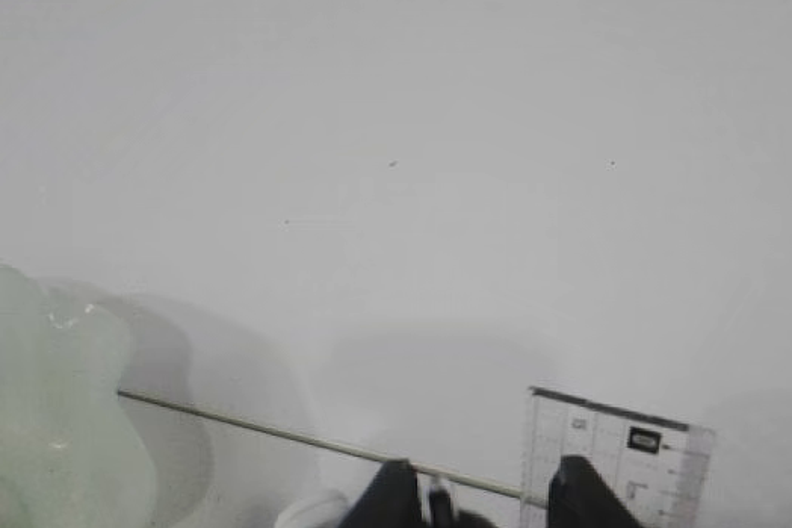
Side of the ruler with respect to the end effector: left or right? right
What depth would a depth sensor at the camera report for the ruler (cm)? 11.8
